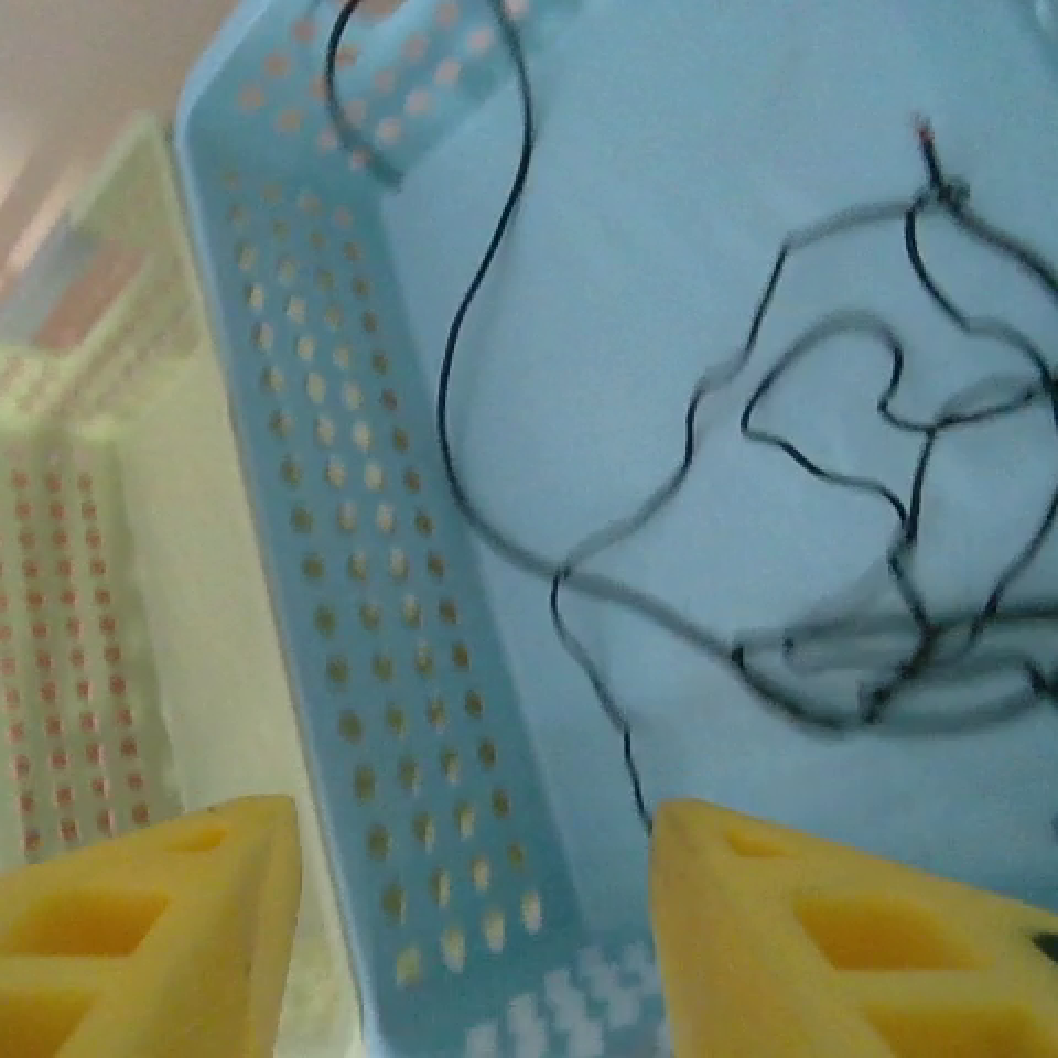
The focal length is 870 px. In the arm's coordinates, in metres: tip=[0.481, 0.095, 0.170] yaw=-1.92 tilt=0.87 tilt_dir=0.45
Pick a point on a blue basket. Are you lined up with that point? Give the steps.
Blue basket: pixel (358, 508)
Going straight down, the gripper lands at: (877, 718)
Offset right in the image ≈ -0.132 m
Offset up in the image ≈ 0.055 m
Image right, in the arm's axes = (cos(yaw), sin(yaw)) = (cos(-1.92), sin(-1.92)) = (-0.342, -0.940)
Image up, in the arm's axes = (-sin(yaw), cos(yaw)) = (0.940, -0.342)
Move = offset right · image right + offset up · image up = -0.132 · (-0.342, -0.940) + 0.055 · (0.940, -0.342) = (0.097, 0.105) m
Goal = tip + move = (0.481, 0.095) + (0.097, 0.105) = (0.578, 0.200) m
Distance to move = √(0.097² + 0.105²) = 0.143 m
Lined up (within 0.02 m)? 0.143 ≥ 0.02, so no
